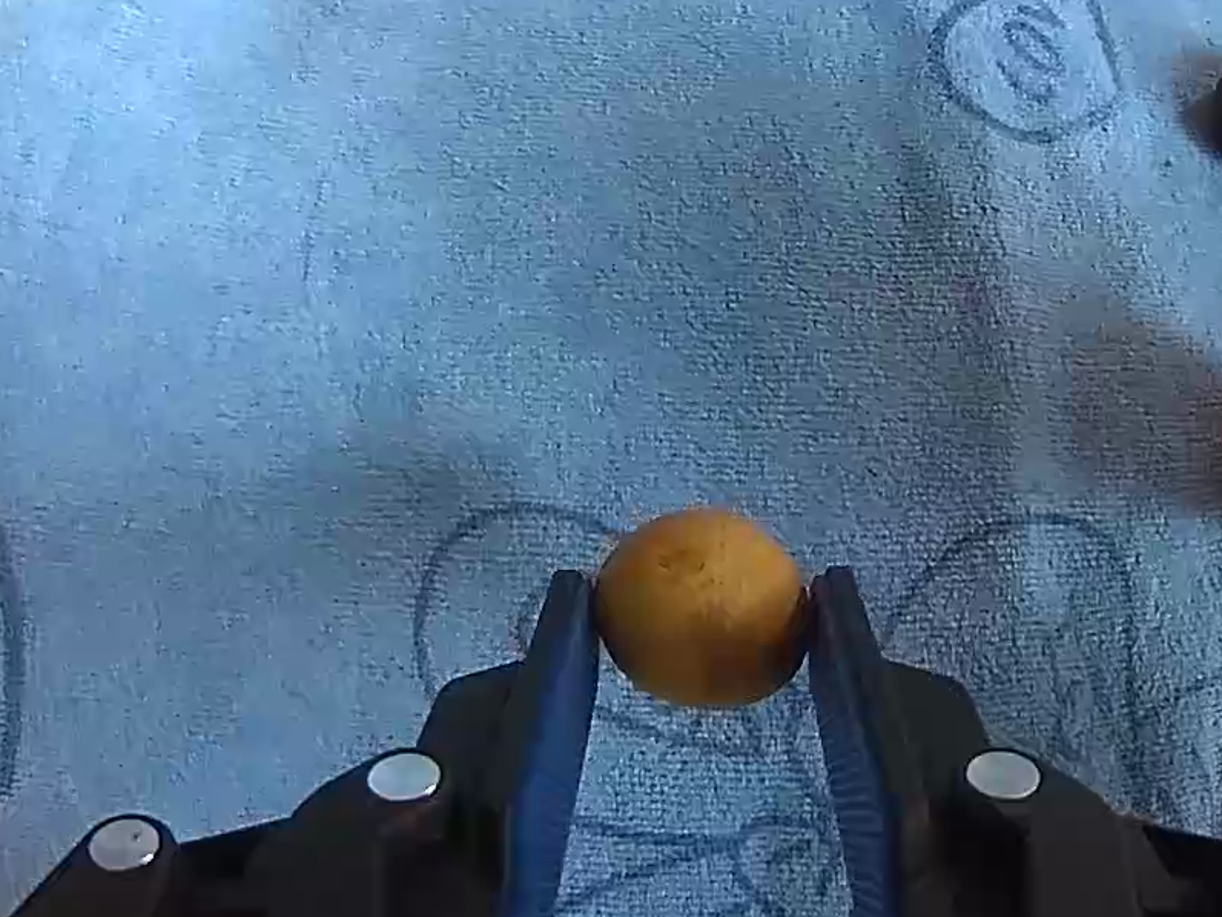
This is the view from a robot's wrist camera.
is the small tan-yellow round fruit @ (697, 601) over 4.4 cm wide
Answer yes or no.
Answer: No.
Find the depth of the small tan-yellow round fruit @ (697, 601). No need to be exact.
Answer: It's 11 cm away.
